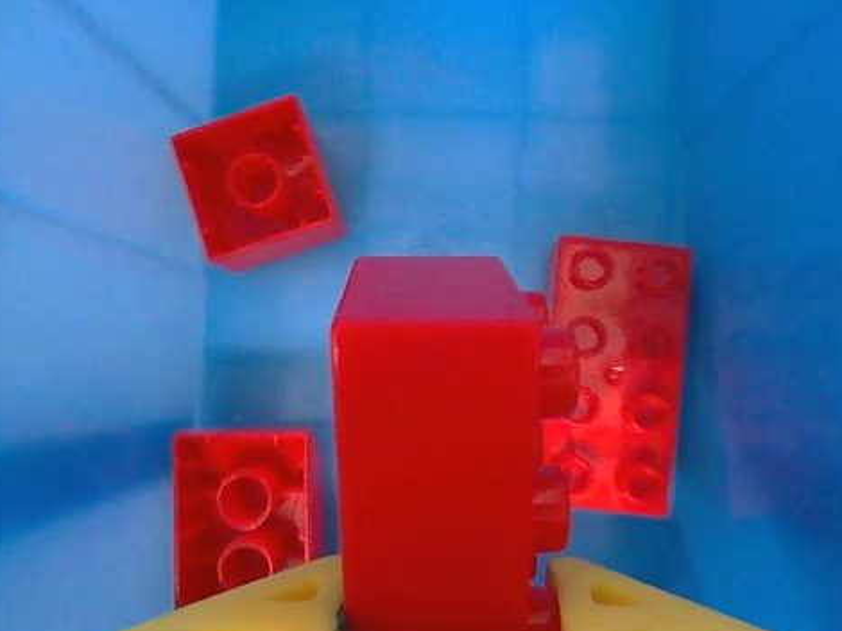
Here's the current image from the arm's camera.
Set the gripper width for the red lego seen at (x=260, y=194): how wide is it?
A: 3 centimeters
B: 10 centimeters
C: 6 centimeters
Answer: A
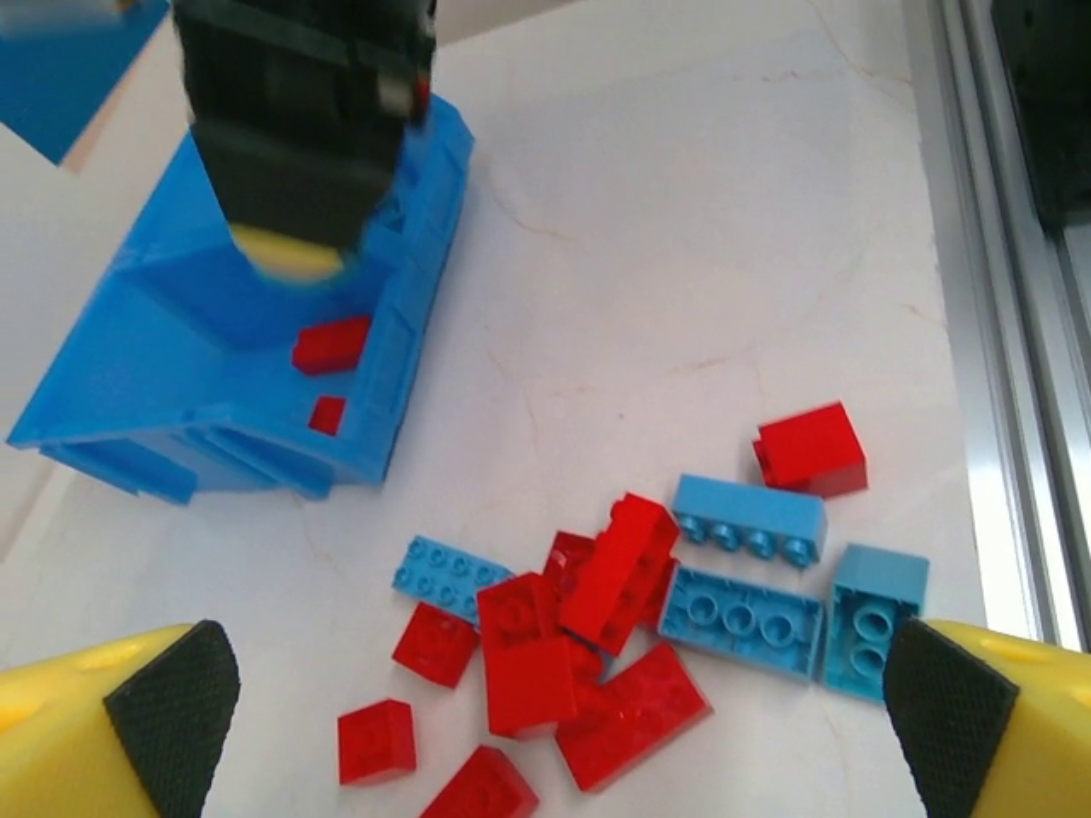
Set the gripper width for the long red lego seen at (x=604, y=605): how wide is it?
A: 3 centimeters
B: 1 centimeter
C: 2 centimeters
D: 5 centimeters
Answer: A
